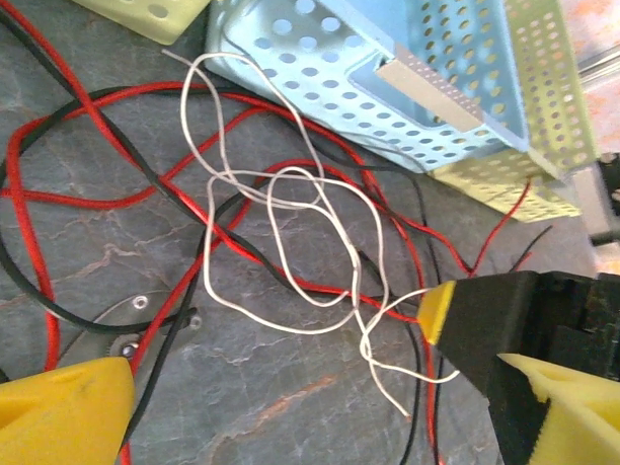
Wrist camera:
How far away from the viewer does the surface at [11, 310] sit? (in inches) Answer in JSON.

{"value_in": 5.3}

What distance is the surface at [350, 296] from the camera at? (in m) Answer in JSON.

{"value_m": 0.243}

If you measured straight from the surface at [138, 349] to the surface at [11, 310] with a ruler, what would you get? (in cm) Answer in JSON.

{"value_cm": 4.4}

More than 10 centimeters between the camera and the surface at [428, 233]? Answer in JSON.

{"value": true}

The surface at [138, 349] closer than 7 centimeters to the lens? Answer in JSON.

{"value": false}

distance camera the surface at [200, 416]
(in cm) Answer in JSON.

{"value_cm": 17.0}

